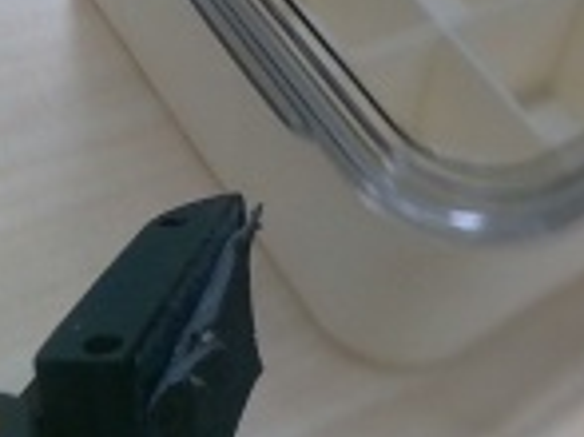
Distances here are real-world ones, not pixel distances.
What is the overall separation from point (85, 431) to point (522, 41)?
19.9cm

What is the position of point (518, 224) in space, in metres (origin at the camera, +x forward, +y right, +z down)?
(0.140, 0.038, 0.001)

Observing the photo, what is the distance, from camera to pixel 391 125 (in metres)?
0.145

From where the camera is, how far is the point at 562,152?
14.7cm

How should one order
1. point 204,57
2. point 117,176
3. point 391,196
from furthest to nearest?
point 117,176
point 204,57
point 391,196

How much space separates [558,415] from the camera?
213 mm

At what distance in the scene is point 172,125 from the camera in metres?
0.251

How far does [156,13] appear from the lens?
0.223m

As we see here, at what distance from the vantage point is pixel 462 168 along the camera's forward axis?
14.2 cm

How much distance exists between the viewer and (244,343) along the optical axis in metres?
0.096

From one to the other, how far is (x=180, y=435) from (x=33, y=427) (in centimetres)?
1.3

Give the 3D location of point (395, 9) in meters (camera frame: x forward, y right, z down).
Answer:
(0.228, 0.028, -0.056)

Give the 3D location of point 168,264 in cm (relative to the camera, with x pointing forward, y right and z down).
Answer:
(8.6, -1.2, 0.4)

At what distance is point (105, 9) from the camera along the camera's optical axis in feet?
0.865

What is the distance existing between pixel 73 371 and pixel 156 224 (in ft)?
0.094

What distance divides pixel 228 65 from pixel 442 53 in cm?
5.7

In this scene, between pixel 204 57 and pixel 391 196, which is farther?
pixel 204 57

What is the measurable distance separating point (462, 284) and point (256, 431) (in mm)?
63

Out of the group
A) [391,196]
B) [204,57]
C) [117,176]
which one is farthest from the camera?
[117,176]

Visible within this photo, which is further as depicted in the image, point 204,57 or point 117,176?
point 117,176

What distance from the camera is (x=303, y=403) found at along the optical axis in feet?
0.686
